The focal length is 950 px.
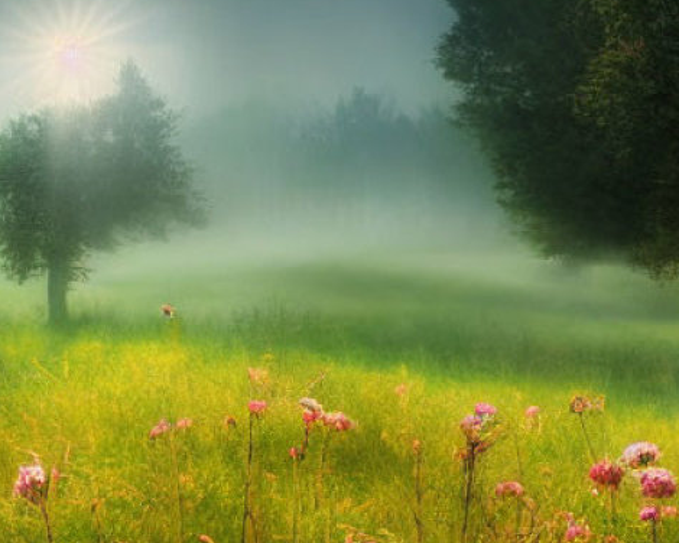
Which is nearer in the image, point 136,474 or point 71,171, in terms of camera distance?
point 136,474

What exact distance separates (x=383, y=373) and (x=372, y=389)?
2691mm

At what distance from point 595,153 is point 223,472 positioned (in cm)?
2107

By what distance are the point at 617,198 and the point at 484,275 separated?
26.5 metres

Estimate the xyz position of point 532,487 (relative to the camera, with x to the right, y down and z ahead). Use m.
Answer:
(1.32, 1.49, 6.51)

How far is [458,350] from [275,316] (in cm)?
517

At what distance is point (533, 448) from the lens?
804 cm

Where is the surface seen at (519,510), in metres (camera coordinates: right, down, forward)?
(0.76, 1.01, 3.98)

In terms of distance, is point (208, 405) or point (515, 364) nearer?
point (208, 405)

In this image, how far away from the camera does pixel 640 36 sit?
19217mm

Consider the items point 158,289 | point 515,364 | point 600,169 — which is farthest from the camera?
point 158,289

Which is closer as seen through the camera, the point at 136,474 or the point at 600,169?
the point at 136,474

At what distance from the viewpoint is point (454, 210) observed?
269ft

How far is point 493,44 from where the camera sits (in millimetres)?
31446

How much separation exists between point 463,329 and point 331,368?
503 inches

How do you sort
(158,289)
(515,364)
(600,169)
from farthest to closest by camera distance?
1. (158,289)
2. (600,169)
3. (515,364)

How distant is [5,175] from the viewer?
25.6 m

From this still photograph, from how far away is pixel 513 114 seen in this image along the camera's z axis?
94.2 ft

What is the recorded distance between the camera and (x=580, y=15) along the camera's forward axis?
27849 millimetres

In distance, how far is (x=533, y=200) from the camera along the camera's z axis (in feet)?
89.4

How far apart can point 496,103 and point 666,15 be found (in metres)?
11.1

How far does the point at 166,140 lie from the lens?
28.2 meters

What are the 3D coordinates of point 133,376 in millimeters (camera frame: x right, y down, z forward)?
(-2408, 1222, 10849)
